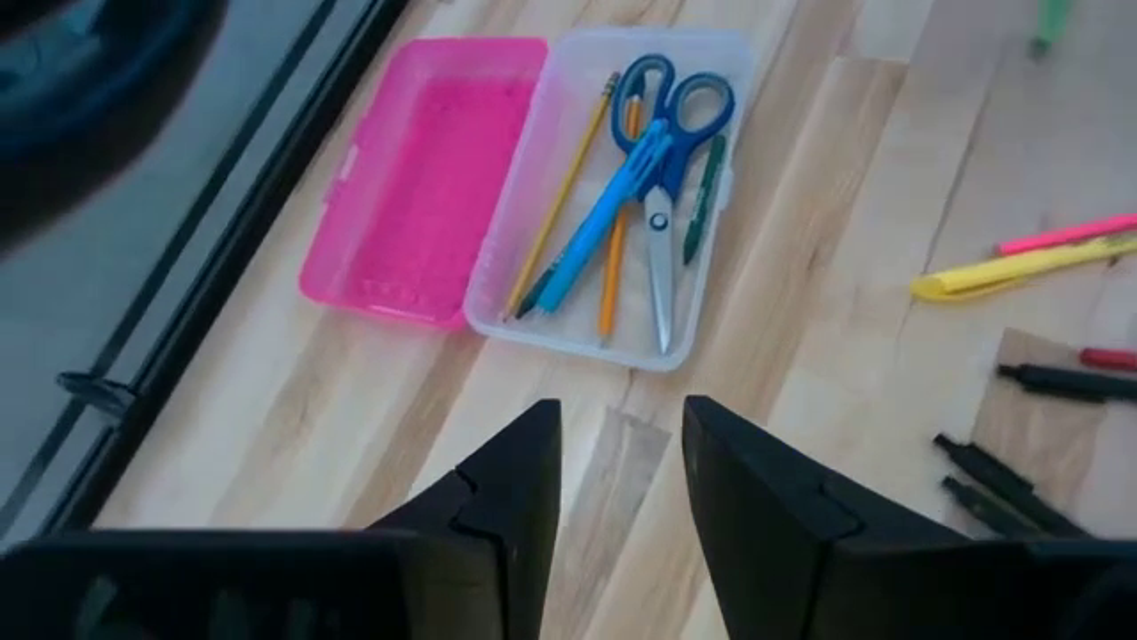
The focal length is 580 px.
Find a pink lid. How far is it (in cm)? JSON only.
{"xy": [413, 194], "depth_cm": 41.9}
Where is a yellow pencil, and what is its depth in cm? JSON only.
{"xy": [613, 79], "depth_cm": 38.9}
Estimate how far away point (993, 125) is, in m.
0.32
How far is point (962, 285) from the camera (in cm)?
28.8
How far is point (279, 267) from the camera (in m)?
0.44
